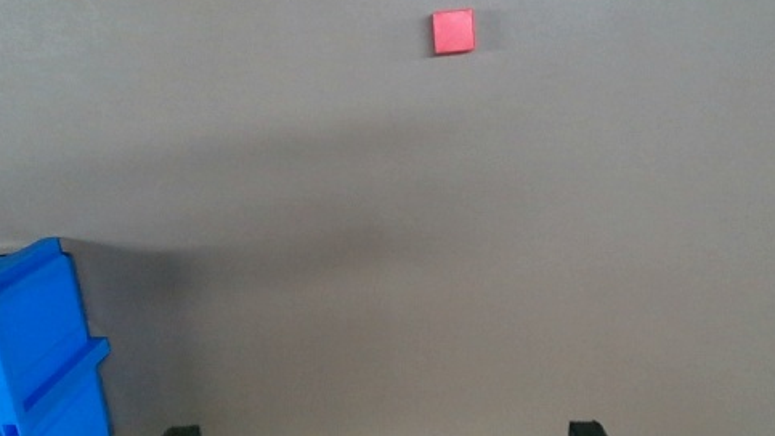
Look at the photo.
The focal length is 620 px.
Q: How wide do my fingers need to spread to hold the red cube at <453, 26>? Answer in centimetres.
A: 3.5 centimetres
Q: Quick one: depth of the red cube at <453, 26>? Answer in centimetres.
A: 53.6 centimetres
